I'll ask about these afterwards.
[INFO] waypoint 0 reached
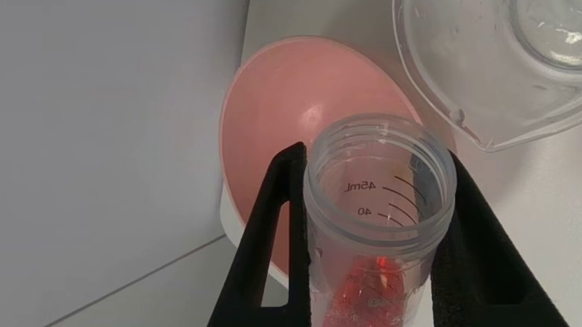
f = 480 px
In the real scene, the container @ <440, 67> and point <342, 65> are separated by 0.097 m, point to point.
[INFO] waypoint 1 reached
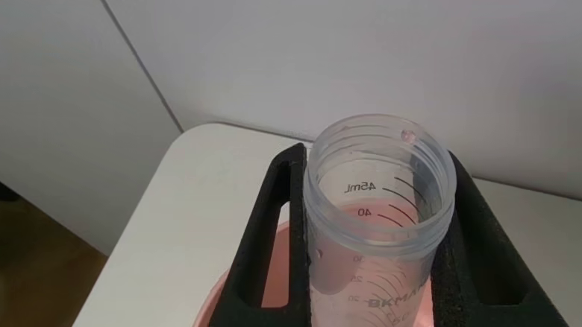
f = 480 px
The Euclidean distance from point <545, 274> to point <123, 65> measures 0.280 m.
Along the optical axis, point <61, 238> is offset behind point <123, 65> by 0.862 m.
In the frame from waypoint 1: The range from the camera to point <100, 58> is 0.314 m.
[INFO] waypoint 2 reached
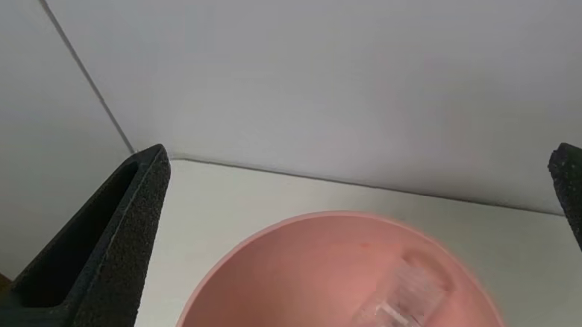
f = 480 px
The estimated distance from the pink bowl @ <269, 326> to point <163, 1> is 0.179 m.
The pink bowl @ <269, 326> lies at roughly 0.266 m from the camera.
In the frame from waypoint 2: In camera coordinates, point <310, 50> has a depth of 0.246 m.
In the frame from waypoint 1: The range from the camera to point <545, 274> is 0.253 m.
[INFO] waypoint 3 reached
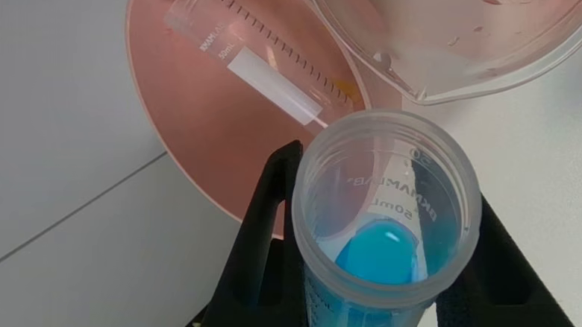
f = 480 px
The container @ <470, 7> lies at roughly 0.164 m from the camera.
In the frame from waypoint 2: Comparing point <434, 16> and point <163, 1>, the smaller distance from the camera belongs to point <434, 16>.
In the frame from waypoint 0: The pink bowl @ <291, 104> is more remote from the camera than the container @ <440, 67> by 0.116 m.
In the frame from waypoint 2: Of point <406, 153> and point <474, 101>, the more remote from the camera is point <406, 153>.
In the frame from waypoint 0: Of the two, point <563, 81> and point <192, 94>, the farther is point <192, 94>.
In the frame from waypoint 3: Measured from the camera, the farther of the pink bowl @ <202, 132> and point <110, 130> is point <110, 130>.
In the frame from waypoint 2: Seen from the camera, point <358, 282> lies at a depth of 0.262 m.
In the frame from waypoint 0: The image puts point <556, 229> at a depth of 0.258 m.
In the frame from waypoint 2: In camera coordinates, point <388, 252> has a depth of 0.246 m.
